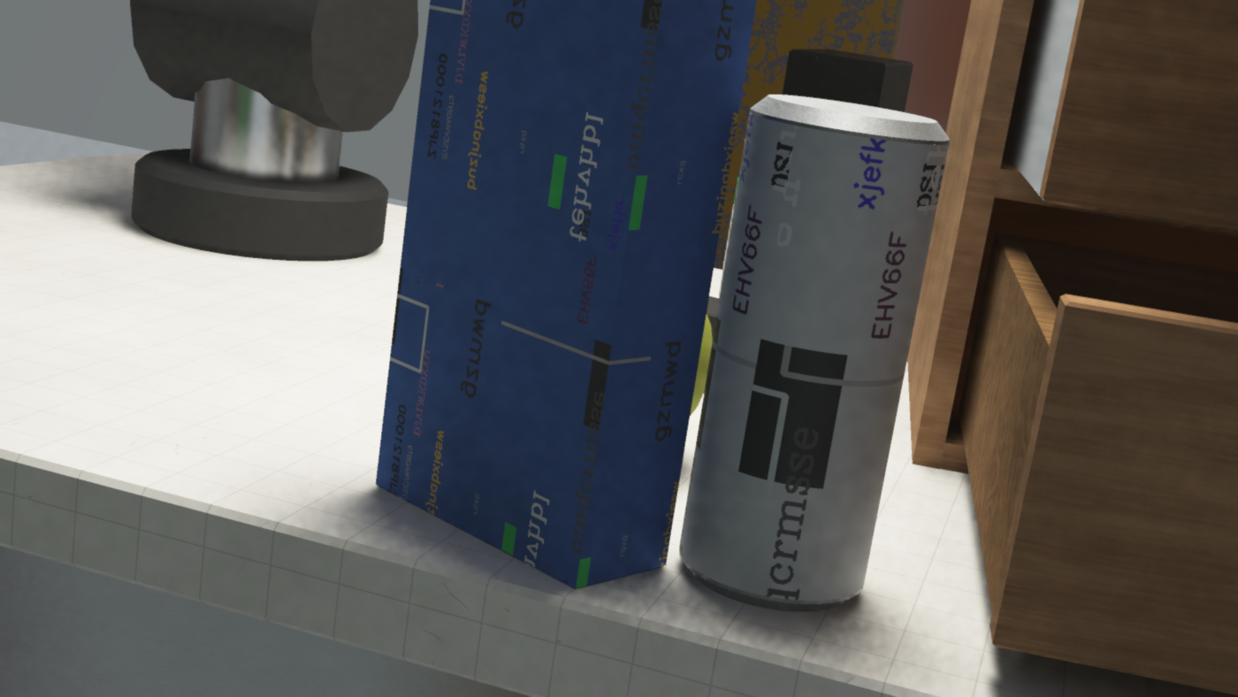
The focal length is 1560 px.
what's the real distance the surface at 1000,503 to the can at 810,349 About 8.2 cm
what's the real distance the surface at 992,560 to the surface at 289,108 About 46.3 cm
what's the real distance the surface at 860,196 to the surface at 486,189 About 10.3 cm
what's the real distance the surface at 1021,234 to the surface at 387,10 About 33.9 cm
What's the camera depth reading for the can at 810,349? About 40.2 cm
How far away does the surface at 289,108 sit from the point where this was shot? About 76.9 cm
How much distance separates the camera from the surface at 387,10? About 79.0 cm
